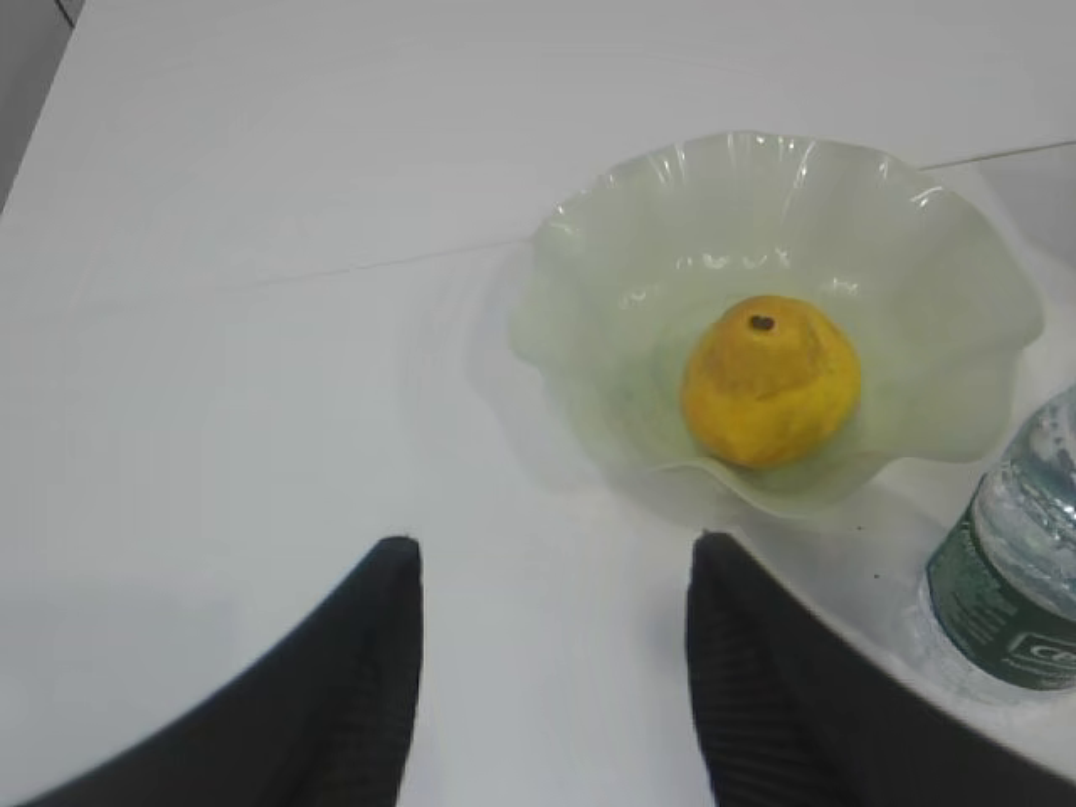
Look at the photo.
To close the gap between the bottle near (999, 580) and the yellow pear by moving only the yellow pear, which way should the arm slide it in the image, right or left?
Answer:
right
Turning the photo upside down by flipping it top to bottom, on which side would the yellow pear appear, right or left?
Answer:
right
